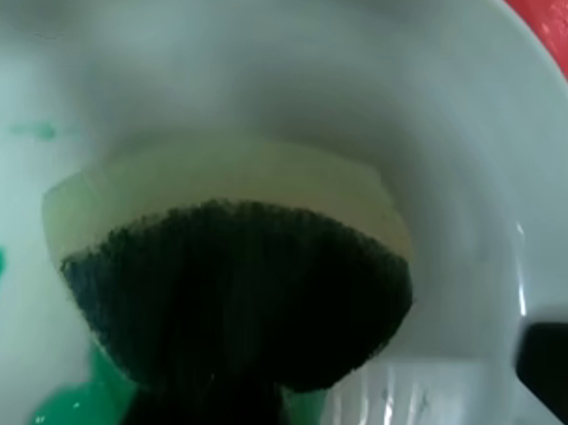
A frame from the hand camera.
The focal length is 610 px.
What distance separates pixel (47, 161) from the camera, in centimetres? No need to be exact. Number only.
9

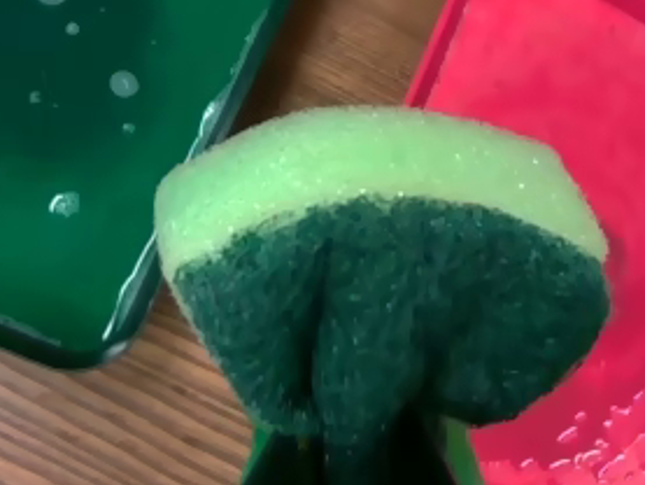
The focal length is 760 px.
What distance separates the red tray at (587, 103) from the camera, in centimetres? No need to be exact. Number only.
39

